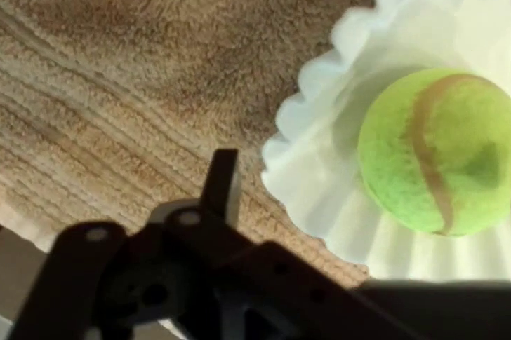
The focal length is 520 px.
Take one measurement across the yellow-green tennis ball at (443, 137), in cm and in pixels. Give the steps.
Physical span: about 6.1 cm
Endpoints: (418, 231), (462, 72)
Span in pixels = sqrt((462 - 418)^2 + (231 - 72)^2) = 165 px
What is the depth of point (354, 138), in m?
0.220
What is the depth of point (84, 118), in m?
0.240
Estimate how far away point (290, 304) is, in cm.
8.2
